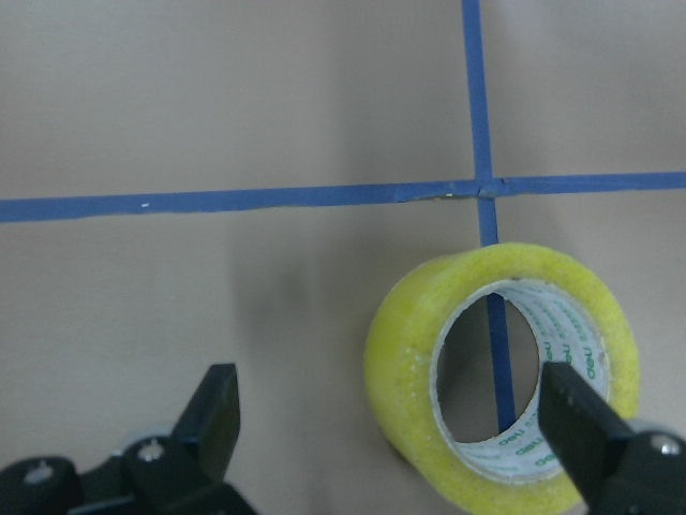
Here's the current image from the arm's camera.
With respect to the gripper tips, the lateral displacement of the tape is 5 cm right.
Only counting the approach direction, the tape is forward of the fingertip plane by 4 cm.
